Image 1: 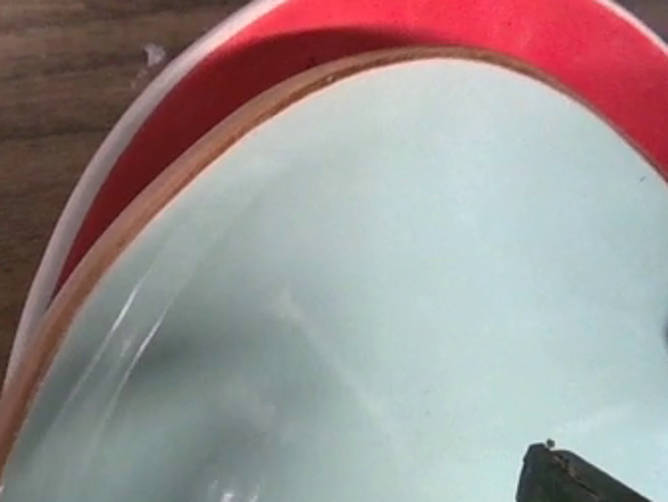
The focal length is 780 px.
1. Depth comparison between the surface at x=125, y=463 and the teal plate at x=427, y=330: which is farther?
The teal plate at x=427, y=330.
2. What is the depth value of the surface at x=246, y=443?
11.9 cm.
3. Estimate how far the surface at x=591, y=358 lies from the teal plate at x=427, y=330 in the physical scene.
4.9 cm.
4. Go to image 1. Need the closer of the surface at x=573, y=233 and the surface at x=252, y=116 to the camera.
The surface at x=252, y=116.
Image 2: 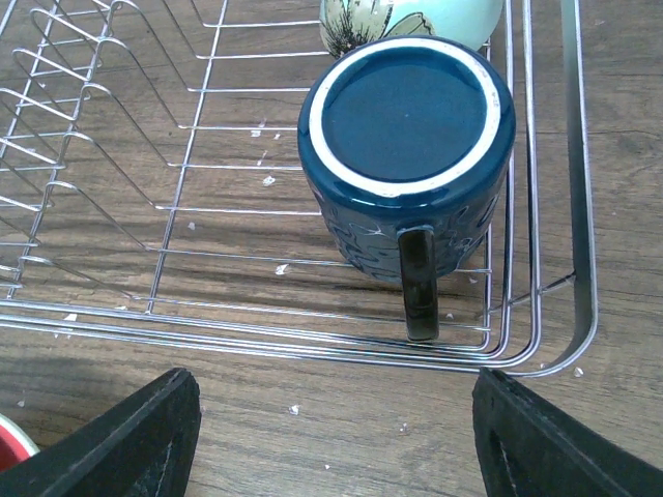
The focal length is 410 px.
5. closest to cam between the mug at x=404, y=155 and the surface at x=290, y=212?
The mug at x=404, y=155.
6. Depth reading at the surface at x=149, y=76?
34.3 cm.
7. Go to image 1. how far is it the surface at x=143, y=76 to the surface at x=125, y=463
9.7 cm.
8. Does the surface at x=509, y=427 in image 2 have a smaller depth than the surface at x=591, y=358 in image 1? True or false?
True.
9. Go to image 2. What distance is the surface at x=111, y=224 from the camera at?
30.3 cm.
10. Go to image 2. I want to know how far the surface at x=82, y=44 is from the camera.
37.5 cm.
